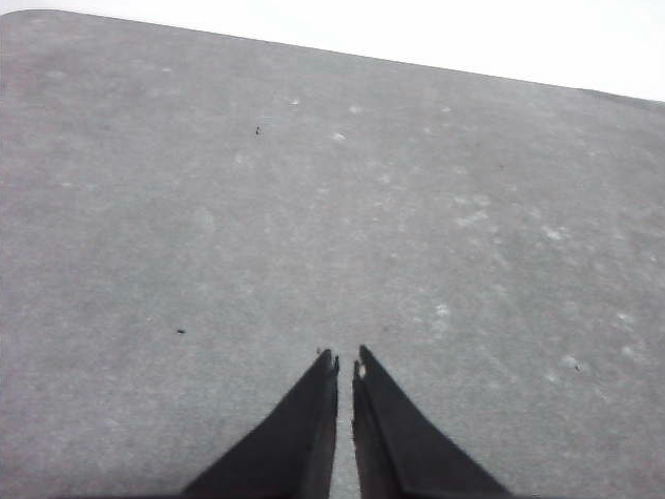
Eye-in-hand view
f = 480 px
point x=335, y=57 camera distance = 67.4cm.
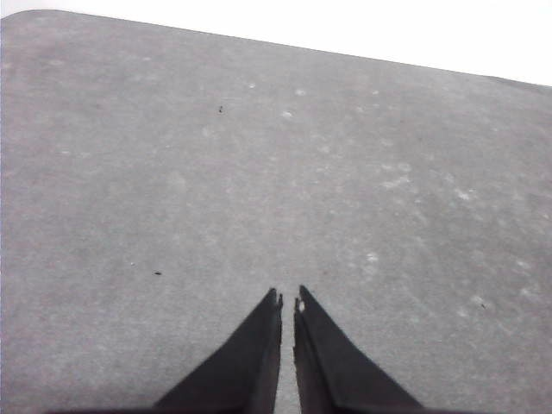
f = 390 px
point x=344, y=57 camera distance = 68.7cm.
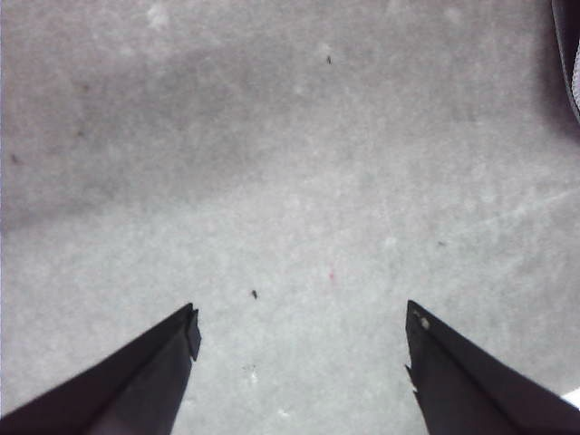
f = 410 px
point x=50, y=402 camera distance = 7.5cm.
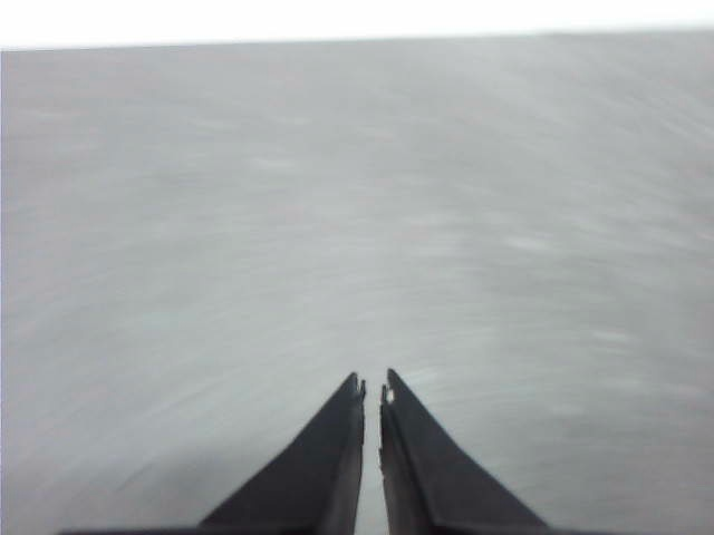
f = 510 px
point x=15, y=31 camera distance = 57.2cm.
